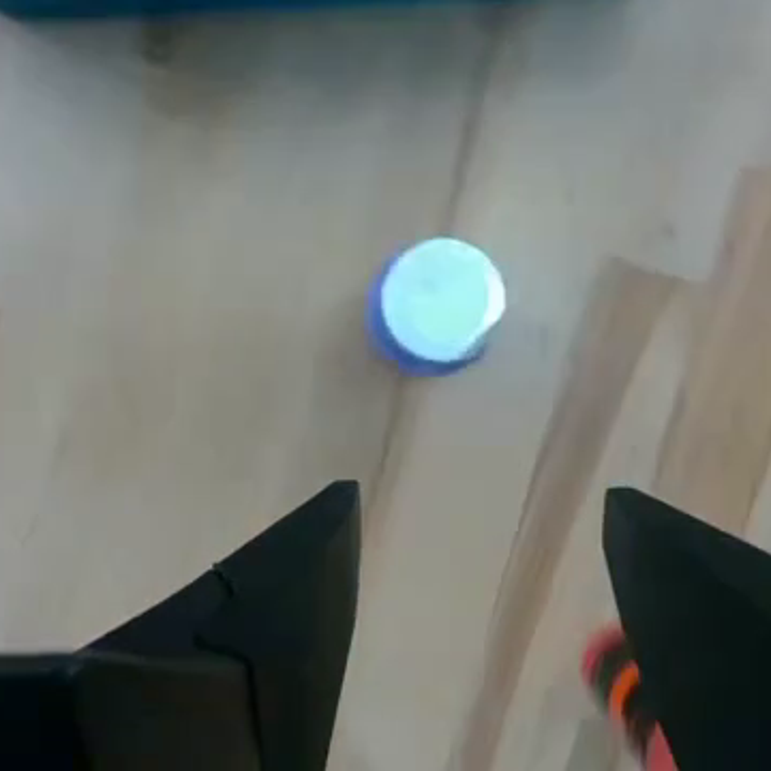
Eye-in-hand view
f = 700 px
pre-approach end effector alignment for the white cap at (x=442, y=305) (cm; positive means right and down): -1, -2
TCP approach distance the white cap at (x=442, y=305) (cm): 5
